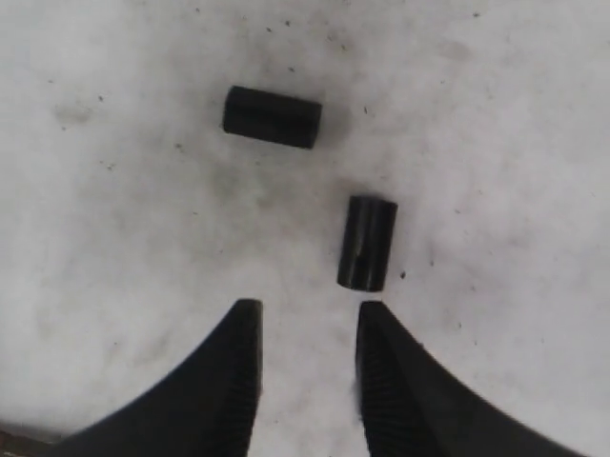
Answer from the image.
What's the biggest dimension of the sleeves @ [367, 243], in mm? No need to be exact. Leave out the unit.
34

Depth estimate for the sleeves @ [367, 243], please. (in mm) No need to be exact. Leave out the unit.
170

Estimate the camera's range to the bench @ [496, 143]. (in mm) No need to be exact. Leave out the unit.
179

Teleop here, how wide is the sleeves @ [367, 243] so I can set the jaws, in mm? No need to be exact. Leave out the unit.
17

